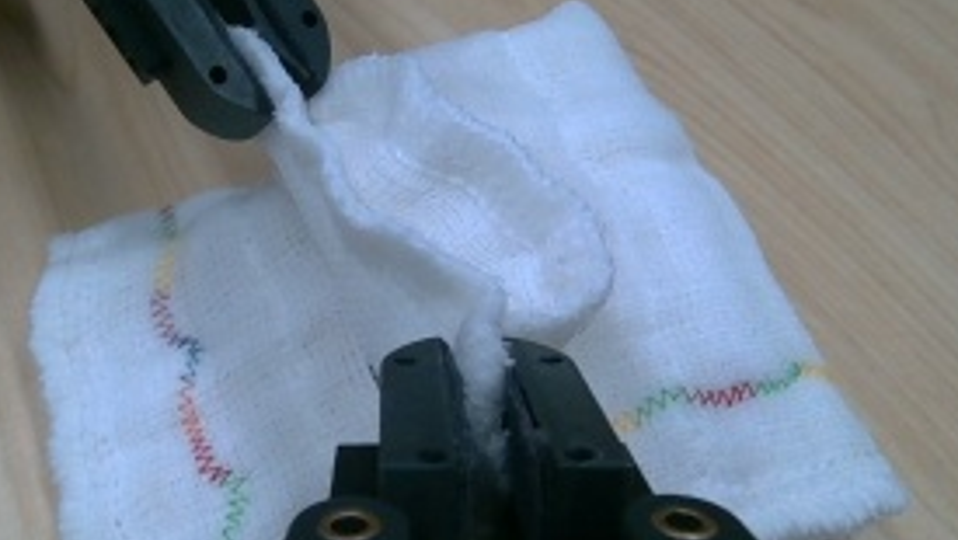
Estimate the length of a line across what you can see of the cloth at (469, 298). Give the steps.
Physical size ≈ 15.5 cm
Endpoints: (39, 366), (758, 253)
Size in the image = √((758 − 39)² + (366 − 253)²) = 728 px
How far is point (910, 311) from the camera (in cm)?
18.9
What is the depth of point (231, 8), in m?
0.143
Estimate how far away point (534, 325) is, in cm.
10.7
